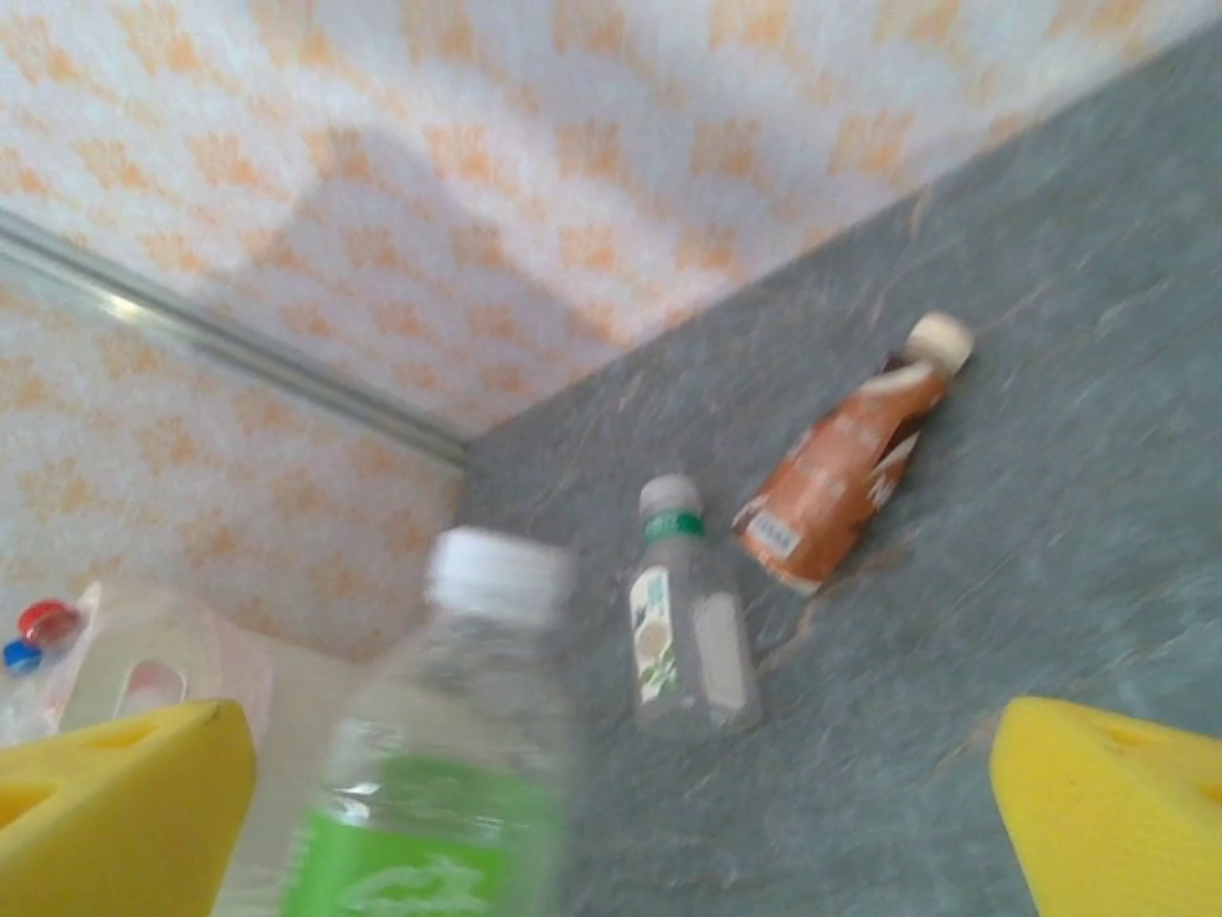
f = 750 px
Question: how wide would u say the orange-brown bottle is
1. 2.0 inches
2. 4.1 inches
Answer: 1

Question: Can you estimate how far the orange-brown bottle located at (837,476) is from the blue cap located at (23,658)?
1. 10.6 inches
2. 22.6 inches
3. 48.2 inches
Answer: 2

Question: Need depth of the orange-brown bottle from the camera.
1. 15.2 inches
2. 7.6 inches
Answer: 1

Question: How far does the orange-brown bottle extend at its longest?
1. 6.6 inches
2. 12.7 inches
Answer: 1

